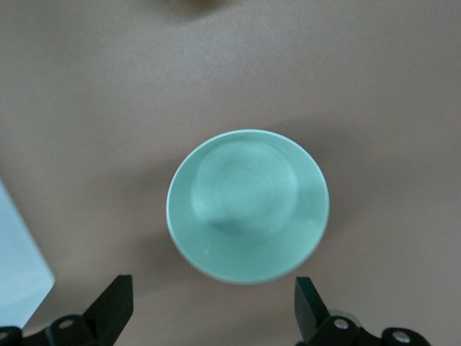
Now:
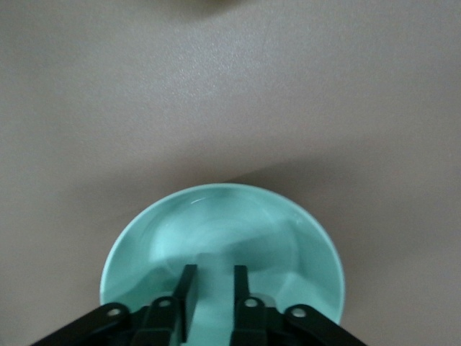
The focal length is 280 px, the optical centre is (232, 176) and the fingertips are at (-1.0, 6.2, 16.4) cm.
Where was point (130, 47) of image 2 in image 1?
[138, 42]
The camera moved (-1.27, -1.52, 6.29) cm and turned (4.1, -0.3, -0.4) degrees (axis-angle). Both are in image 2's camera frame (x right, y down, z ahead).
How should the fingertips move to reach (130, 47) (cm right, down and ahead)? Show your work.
Match in image 1: (138, 42)
Lens distortion: small
With the camera's turn undone = (138, 42) rotated by (-4.1, 0.3, 0.4) degrees = (143, 65)
Shift in y = 65 - 47 = 18 px
Pixels from centre = 65 - 176 = -111 px
Depth = (focal length × move down - pixels from centre × move ahead) / shift = (280 × (-1.52) - (-111) × 6.29) / 18 = (-425.6 - (-698.19)) / 18 = 272.59 / 18 = 15.1 cm
Right of the camera = (x - centre x) × depth / focal length = (130 - 232) × 15.1 / 280 = -5.5 cm
Down from the camera = (y - centre y) × depth / focal length = (47 - 176) × 15.1 / 280 = -7.0 cm
Offset = (right, down, depth) - fingertips = (-5.5, -7.0, 15.1) - (-1.0, 6.2, 16.4) = (-4.5, -13.2, -1.3) cm
Between the fingers? no
